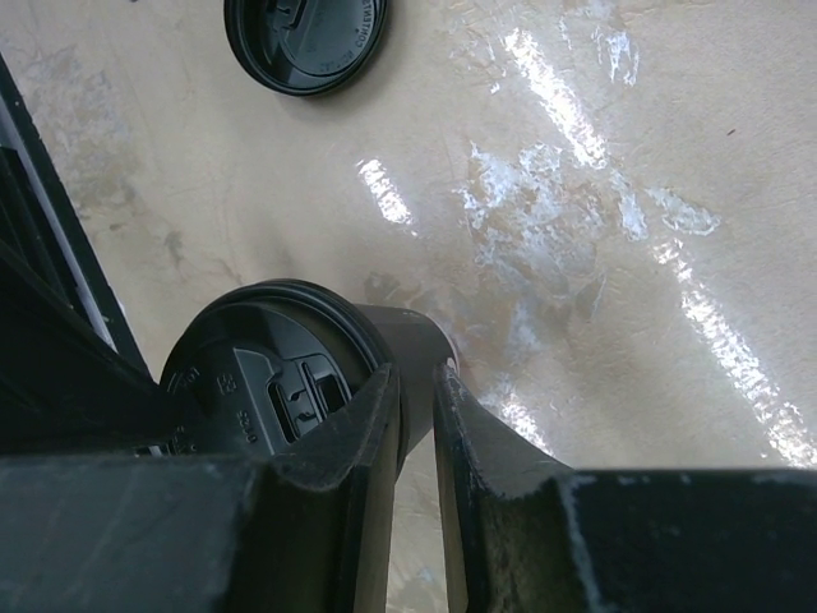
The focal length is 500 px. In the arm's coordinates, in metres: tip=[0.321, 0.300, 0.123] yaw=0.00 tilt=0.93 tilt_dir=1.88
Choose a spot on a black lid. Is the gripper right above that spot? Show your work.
Black lid: at (301, 47)
Going straight down, the gripper lands at: (500, 349)
Error right in the picture ≈ -0.106 m
Error up in the picture ≈ 0.165 m
Picture right, in the arm's axes = (cos(yaw), sin(yaw)) = (cos(0.00), sin(0.00)) = (1.000, 0.000)
Picture up, in the arm's axes = (-sin(yaw), cos(yaw)) = (0.000, 1.000)
Move = error right × picture right + error up × picture up = -0.106 × (1.000, 0.000) + 0.165 × (0.000, 1.000) = (-0.106, 0.165) m
New position = tip + move = (0.321, 0.300) + (-0.106, 0.165) = (0.215, 0.465) m
Distance to move = √((-0.106)² + 0.165²) = 0.196 m
Lined up (within 0.02 m)? 0.196 ≥ 0.02, so no
